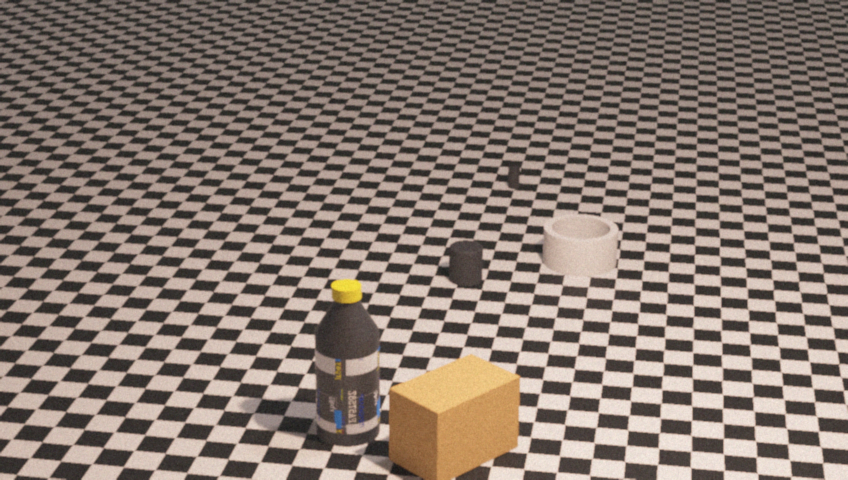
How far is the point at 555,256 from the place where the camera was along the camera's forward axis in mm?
2035

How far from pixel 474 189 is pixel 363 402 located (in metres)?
0.76

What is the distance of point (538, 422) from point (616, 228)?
1.485 ft

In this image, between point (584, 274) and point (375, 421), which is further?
point (584, 274)

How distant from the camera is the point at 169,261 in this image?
81.26 inches

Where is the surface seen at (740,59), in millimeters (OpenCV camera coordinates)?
(594, -339, 2975)

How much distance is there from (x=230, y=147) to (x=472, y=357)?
3.158ft

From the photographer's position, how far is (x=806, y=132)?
2.58 metres

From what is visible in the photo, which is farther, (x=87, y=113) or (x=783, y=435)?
(x=87, y=113)

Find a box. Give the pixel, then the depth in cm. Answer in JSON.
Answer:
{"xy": [453, 418], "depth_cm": 153.9}

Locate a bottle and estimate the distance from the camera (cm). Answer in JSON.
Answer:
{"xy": [347, 370], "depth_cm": 158.9}

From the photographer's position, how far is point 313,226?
7.156 feet

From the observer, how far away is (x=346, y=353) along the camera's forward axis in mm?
1581

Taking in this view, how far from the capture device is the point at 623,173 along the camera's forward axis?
2389mm

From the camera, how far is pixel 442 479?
1.55 meters

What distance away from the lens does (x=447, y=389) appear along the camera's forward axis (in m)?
1.56

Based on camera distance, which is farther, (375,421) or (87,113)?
(87,113)

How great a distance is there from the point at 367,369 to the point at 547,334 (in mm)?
341

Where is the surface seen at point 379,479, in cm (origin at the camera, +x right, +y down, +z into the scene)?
(-4.4, 23.6, 156.3)
